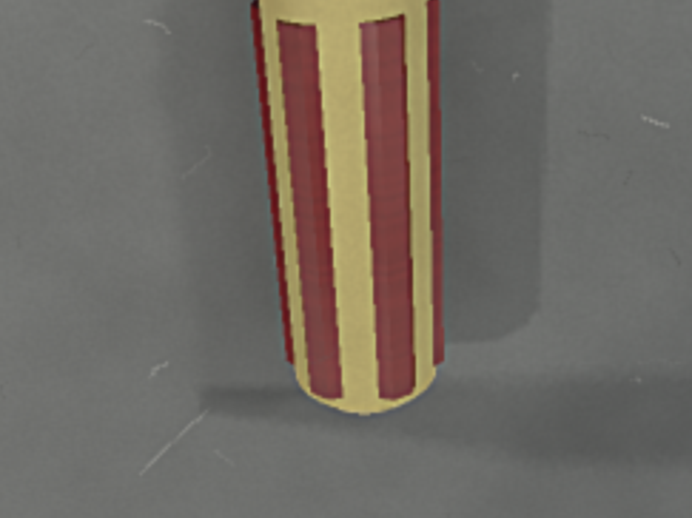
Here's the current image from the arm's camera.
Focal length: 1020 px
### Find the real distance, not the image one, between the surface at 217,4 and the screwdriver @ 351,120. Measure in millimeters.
They're about 29 mm apart.

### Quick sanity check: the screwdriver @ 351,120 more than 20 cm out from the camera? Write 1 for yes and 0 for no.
0

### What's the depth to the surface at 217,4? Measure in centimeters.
The surface at 217,4 sits about 13.8 cm away.

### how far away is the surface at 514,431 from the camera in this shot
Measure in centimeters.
I'd estimate 18.0 cm.

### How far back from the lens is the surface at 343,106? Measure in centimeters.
It's about 12.3 cm away.

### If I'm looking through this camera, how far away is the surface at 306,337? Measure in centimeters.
14.3 cm from the camera.

